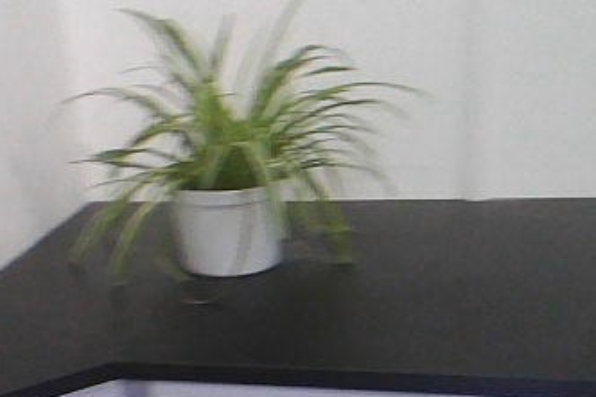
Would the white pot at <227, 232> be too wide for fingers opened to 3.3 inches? Yes
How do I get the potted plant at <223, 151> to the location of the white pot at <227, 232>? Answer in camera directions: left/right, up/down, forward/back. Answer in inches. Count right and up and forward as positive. 0, -4, 2
